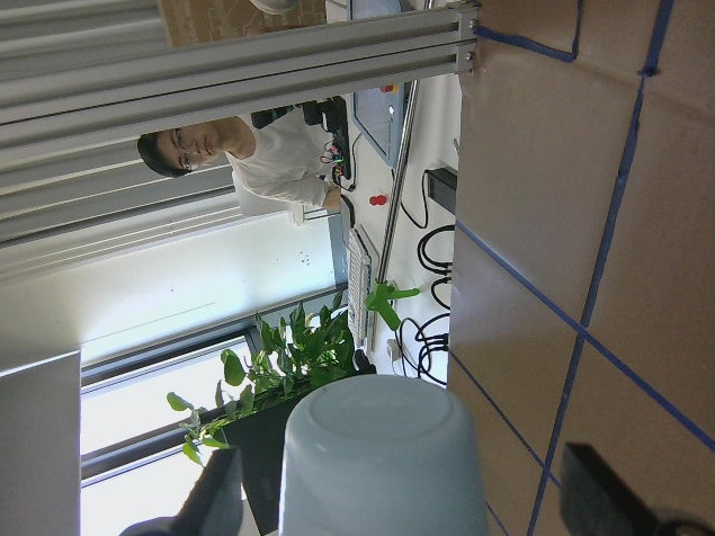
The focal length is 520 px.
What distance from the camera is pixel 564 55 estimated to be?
17.35 inches

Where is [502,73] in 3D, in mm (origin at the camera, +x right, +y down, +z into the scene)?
(145, -194, 522)

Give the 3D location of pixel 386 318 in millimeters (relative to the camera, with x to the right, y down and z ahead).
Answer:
(62, 106, 1105)

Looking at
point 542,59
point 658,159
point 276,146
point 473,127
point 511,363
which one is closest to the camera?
point 658,159

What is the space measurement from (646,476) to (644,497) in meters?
0.028

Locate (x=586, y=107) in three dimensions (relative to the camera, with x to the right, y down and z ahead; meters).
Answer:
(0.191, -0.134, 0.437)

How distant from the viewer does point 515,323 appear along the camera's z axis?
25.03 inches

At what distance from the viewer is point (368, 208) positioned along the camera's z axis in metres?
1.231

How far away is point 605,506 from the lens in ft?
0.388

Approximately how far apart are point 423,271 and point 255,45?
0.652 m

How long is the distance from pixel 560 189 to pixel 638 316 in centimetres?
13.5

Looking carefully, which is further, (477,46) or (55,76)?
(477,46)

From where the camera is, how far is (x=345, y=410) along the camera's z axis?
151 mm

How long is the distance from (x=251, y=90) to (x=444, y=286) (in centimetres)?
49.5

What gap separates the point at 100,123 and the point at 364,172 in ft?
2.624

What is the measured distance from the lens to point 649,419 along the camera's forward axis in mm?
471

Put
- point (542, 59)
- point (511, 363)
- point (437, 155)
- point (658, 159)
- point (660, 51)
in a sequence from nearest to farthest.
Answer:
point (660, 51), point (658, 159), point (542, 59), point (511, 363), point (437, 155)

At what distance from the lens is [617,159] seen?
422 mm

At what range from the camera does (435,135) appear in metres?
0.835

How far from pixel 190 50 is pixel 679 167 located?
0.395 m

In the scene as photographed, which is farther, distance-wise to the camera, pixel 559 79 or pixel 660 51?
pixel 559 79

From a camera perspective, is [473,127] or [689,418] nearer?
[689,418]

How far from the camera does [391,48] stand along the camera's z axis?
50.5 centimetres
